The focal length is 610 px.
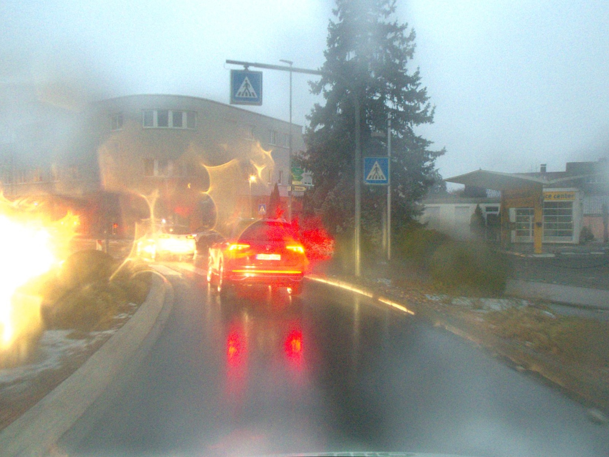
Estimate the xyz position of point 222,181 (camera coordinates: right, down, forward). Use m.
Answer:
(-6.62, -3.61, 50.43)

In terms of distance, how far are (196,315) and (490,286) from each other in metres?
7.19

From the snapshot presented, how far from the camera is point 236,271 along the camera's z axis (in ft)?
40.7

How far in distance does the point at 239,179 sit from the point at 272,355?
134 feet

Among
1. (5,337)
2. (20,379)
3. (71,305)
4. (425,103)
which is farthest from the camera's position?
(425,103)

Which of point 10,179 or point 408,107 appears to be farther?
point 10,179

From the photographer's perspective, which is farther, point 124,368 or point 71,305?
point 71,305

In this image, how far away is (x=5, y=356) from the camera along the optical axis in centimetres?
615

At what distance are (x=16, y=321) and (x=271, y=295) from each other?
6.66 m

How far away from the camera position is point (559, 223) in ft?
147

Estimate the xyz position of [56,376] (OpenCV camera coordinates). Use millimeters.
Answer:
(-2317, 1322, 5873)

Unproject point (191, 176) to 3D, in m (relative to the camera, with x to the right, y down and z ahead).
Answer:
(-8.67, -3.79, 47.68)

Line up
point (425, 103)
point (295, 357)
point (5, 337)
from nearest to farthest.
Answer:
1. point (5, 337)
2. point (295, 357)
3. point (425, 103)

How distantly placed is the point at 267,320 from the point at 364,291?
2954mm

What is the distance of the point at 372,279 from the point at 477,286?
12.4 feet

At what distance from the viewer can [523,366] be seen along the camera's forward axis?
6.83m

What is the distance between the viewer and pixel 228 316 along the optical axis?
40.7ft

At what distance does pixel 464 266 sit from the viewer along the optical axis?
47.0 ft

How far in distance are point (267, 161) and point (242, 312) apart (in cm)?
4524

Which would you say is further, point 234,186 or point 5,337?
point 234,186

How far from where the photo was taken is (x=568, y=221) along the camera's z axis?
146 ft

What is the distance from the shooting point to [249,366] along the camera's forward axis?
12383mm

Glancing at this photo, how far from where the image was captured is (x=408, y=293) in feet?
44.3
